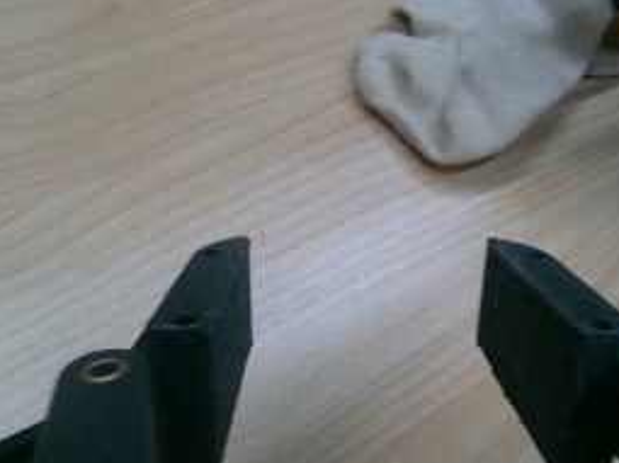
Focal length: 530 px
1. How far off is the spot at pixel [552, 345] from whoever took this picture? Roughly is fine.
75 millimetres
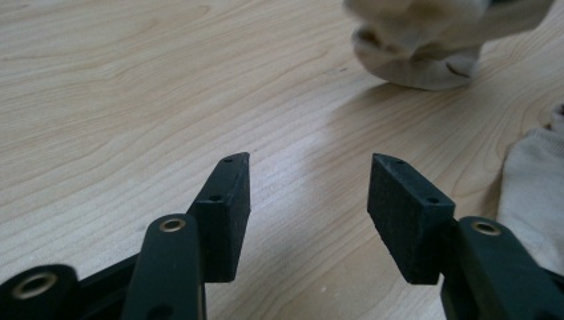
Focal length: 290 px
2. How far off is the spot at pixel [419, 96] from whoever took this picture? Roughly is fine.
196 millimetres
